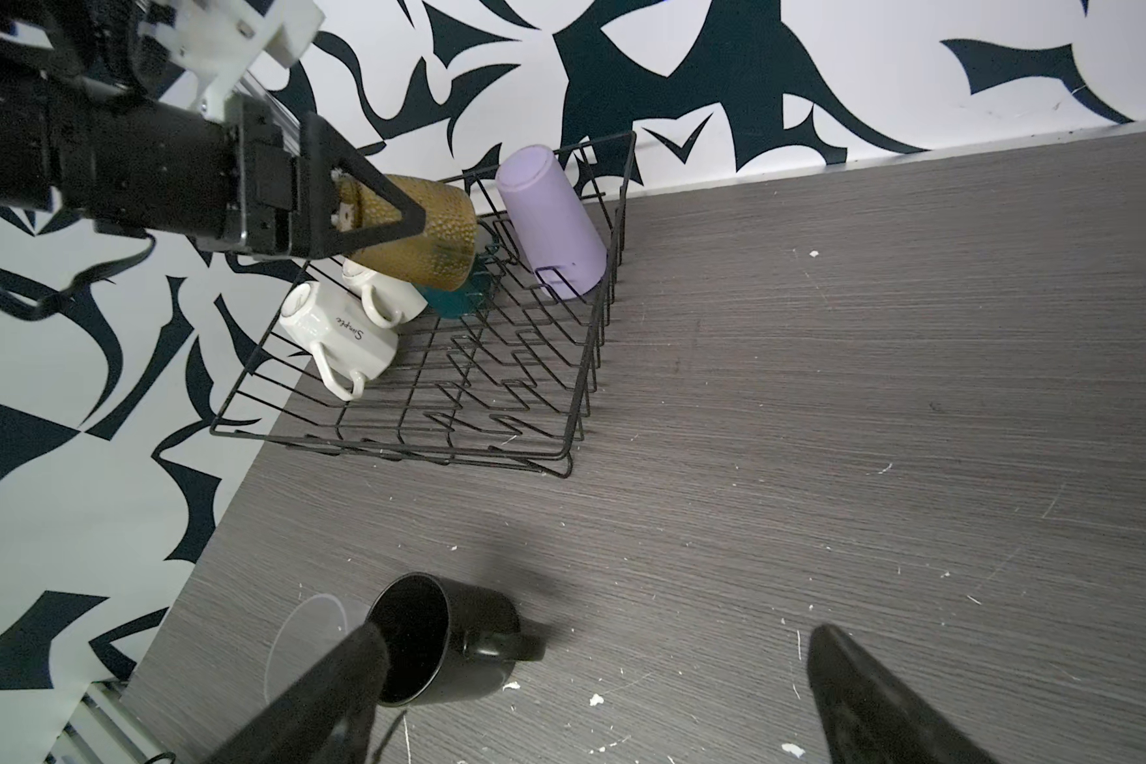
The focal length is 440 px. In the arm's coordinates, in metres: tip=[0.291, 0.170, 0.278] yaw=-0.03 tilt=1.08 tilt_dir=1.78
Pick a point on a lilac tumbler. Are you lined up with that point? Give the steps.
Lilac tumbler: at (558, 237)
Going straight down, the gripper lands at: (764, 679)
Offset right in the picture ≈ -0.122 m
Offset up in the picture ≈ 0.350 m
Picture right, in the arm's axes = (cos(yaw), sin(yaw)) = (cos(-0.03), sin(-0.03)) = (1.000, -0.030)
Picture up, in the arm's axes = (-sin(yaw), cos(yaw)) = (0.030, 1.000)
Move = offset right × picture right + offset up × picture up = -0.122 × (1.000, -0.030) + 0.350 × (0.030, 1.000) = (-0.112, 0.354) m
Target = tip + move = (0.291, 0.170) + (-0.112, 0.354) = (0.179, 0.524) m
Distance to move = √((-0.112)² + 0.354²) = 0.371 m
Lined up (within 0.02 m)? 0.371 ≥ 0.02, so no
